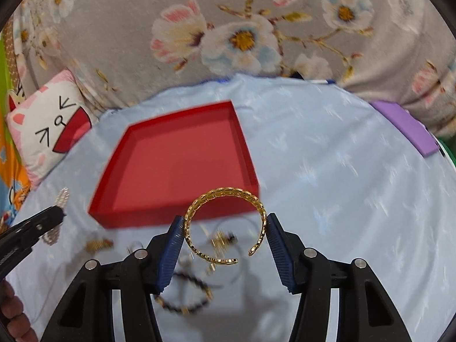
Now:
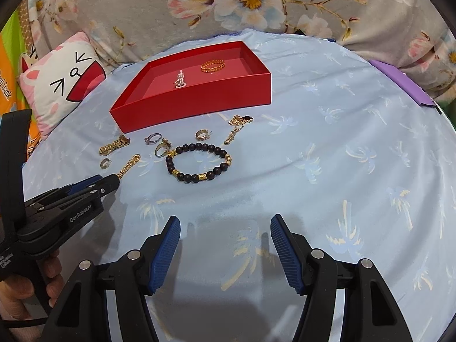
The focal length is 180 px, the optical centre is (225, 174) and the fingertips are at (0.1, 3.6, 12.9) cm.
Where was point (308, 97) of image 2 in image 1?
[303, 193]
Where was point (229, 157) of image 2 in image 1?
[210, 291]
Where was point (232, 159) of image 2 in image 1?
[213, 292]
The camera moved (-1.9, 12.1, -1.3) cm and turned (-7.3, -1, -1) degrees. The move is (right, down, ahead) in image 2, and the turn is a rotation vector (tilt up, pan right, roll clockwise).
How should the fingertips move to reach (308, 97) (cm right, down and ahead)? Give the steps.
In image 1: (303, 193)
Lens distortion: too large to triangulate
Depth ≈ 24.5 cm
Right of the camera ≈ 13.0 cm
Down from the camera ≈ -12.3 cm
Offset = (right, down, depth) − fingertips = (13.0, -12.3, 24.5) − (0.1, 3.6, 12.9) = (12.9, -15.9, 11.6) cm
Would closing now pinch that exact spot? no
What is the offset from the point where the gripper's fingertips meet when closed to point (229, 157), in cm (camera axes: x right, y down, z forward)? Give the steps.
In image 1: (210, 291)
Lens distortion: too large to triangulate
Depth ≈ 18.6 cm
Right of the camera = (x − centre x) × depth ÷ focal length = (229 − 225) × 18.6 ÷ 180 = 0.4 cm
Down from the camera = (y − centre y) × depth ÷ focal length = (157 − 174) × 18.6 ÷ 180 = -1.8 cm
Offset = (right, down, depth) − fingertips = (0.4, -1.8, 18.6) − (0.1, 3.6, 12.9) = (0.3, -5.4, 5.7) cm
Would closing now pinch that exact spot? no
